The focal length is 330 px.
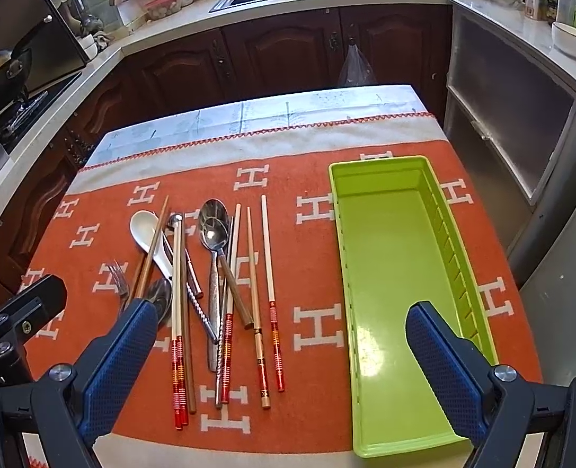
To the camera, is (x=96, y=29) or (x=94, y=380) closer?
(x=94, y=380)

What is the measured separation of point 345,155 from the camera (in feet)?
1.456

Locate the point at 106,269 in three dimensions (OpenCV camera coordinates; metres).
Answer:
(-0.238, 0.049, 0.382)

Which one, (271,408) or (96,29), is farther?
(96,29)

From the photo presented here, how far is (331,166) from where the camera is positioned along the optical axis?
363mm

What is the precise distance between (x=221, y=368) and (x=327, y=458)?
0.126 metres

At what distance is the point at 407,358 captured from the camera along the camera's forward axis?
0.262 m

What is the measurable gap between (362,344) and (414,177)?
0.209 metres

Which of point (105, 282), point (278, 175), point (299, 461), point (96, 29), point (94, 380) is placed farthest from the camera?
point (96, 29)

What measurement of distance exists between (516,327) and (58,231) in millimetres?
643

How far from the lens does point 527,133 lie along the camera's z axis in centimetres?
58.2

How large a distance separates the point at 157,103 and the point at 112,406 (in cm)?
115.3

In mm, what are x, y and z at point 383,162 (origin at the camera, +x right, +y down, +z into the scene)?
(112, -82, 361)

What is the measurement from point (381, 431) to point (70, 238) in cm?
49.0

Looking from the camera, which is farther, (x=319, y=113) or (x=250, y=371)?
(x=319, y=113)

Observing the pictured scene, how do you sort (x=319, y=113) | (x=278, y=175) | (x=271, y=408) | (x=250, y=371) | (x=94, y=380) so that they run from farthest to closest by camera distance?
1. (x=319, y=113)
2. (x=278, y=175)
3. (x=250, y=371)
4. (x=271, y=408)
5. (x=94, y=380)

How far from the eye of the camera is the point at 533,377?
8.58 inches

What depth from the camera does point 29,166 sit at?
0.505 m

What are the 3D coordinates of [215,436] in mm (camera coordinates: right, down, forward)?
(-62, 180, 243)

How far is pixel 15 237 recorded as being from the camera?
0.479m

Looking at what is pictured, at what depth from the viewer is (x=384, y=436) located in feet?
0.731

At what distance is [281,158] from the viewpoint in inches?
18.07

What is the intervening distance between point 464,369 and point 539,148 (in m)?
0.732
